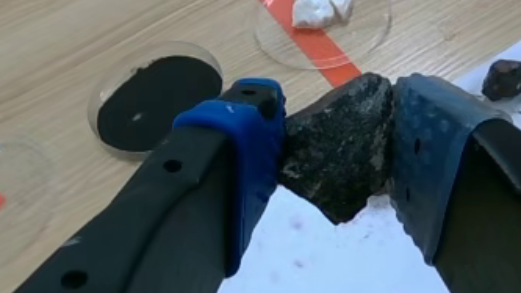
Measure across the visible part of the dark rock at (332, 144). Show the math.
Actual size ≈ 2.3 cm
Edge pixels: (285, 139), (390, 152)
Size in the image = sqrt((390 - 285)^2 + (152 - 139)^2) = 106 px
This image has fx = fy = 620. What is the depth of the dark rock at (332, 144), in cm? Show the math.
Distance = focal length * actual size / size in the image = 620 * 2.3 / 106 = 13.5 cm
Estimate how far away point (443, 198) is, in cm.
11.4
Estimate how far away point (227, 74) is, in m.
0.401
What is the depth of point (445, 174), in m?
0.112
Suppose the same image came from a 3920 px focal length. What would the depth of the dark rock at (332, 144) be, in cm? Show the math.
Distance = focal length * actual size / size in the image = 3920 * 2.3 / 106 = 85.1 cm
